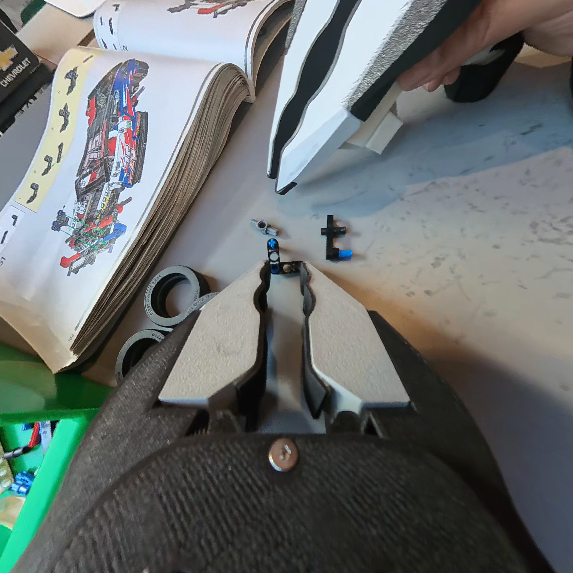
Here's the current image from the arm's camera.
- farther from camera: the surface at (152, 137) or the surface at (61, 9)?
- The surface at (61, 9)
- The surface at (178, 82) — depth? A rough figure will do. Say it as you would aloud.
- Eighteen centimetres
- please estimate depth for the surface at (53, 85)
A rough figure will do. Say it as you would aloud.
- Twenty-three centimetres
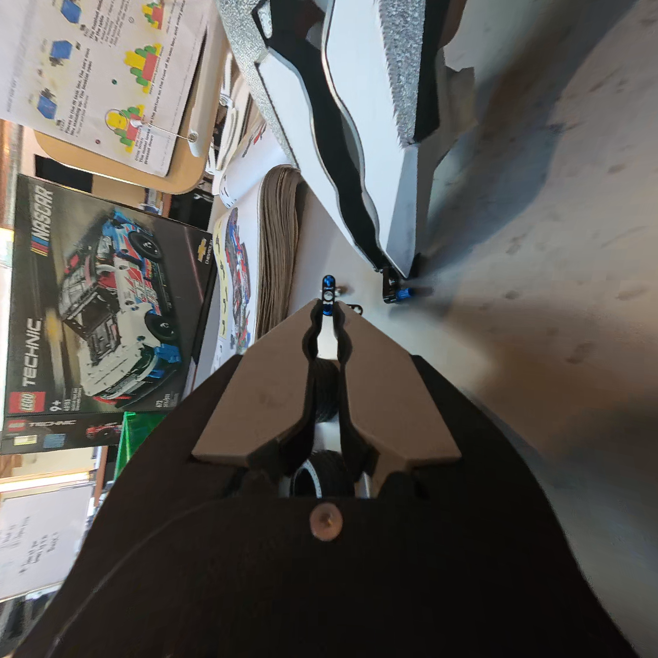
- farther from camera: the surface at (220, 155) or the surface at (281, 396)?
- The surface at (220, 155)
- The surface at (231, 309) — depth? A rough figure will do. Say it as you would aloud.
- Thirty-four centimetres
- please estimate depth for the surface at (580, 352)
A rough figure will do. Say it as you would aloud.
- Nine centimetres
